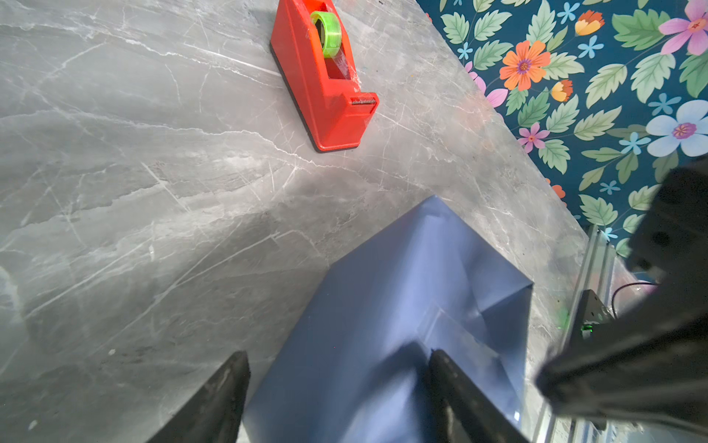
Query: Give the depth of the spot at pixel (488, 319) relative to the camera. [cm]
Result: ~11.3 centimetres
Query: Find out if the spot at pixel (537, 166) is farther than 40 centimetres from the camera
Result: Yep
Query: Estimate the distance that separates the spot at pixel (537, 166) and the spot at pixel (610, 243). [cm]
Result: ~21.9 centimetres
